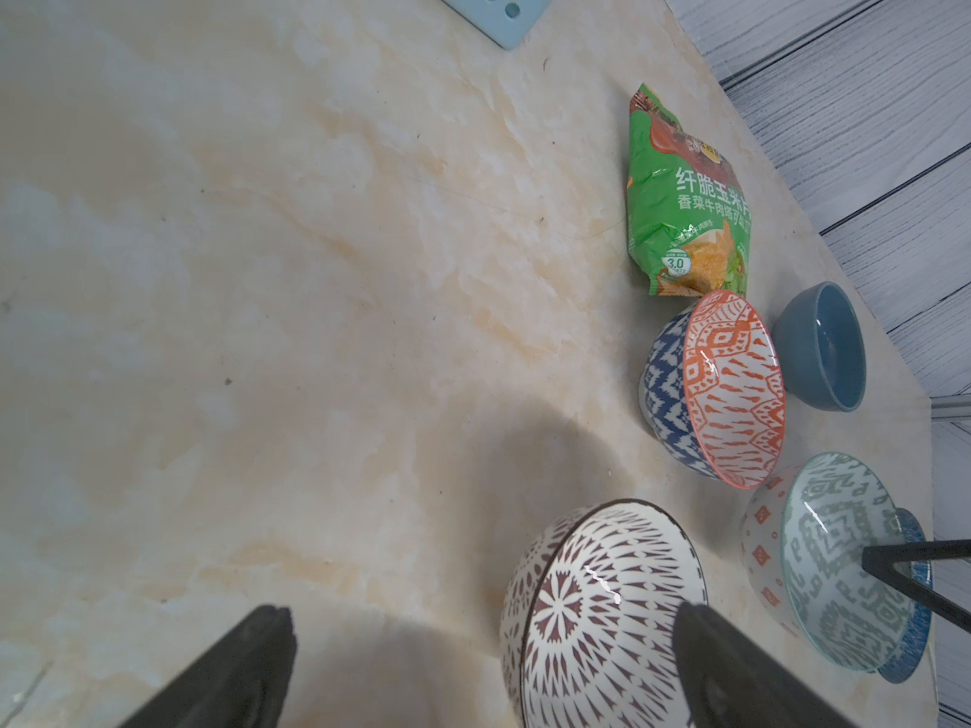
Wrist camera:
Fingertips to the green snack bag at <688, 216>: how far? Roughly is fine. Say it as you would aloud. two hundred eighty millimetres
